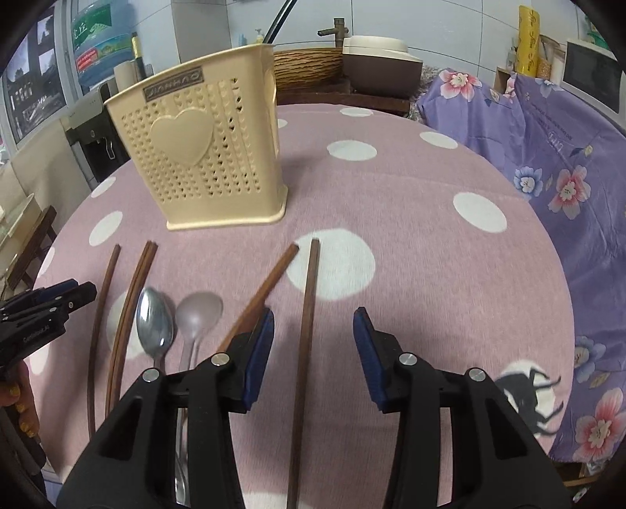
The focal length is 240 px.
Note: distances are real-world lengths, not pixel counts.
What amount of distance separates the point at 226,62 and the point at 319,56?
2.194 feet

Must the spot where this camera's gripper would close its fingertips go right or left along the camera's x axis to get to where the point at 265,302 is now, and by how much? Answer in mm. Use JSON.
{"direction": "left", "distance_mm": 36}

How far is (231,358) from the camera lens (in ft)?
0.246

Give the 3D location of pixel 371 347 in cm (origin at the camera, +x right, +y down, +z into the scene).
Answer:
(2.2, 3.5, 8.2)

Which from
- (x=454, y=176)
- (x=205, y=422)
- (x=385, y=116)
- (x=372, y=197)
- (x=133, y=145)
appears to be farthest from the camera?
(x=385, y=116)

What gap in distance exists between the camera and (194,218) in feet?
0.728

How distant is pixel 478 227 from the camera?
0.207 meters

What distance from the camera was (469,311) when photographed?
15.0 cm

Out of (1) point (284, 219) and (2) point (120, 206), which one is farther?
(2) point (120, 206)

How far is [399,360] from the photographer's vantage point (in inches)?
2.83

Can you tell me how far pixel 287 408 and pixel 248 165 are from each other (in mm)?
175

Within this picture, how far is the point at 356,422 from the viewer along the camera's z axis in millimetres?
112

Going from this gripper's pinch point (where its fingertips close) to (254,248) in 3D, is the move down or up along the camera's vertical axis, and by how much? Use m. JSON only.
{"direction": "up", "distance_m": 0.040}

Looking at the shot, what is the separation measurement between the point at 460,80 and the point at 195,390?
2.673 feet

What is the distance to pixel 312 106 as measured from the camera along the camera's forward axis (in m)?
0.483

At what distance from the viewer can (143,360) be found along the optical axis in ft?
0.446

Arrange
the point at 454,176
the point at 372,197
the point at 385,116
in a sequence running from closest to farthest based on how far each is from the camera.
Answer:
1. the point at 372,197
2. the point at 454,176
3. the point at 385,116

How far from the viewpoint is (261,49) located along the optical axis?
0.112 m

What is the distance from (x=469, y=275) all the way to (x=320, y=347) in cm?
13.5

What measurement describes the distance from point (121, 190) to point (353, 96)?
63.0 cm

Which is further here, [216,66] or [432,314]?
[432,314]

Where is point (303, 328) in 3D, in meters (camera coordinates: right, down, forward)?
(-0.007, 0.050, 0.154)

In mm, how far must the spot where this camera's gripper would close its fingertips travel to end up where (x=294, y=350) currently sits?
33

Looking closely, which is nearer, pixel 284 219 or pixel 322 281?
pixel 322 281

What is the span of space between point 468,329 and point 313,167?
24.6 cm

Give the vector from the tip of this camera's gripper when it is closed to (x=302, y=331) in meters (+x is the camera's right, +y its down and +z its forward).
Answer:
(-0.008, 0.015, 0.024)

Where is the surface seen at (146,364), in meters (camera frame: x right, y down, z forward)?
(-0.125, 0.084, 0.134)
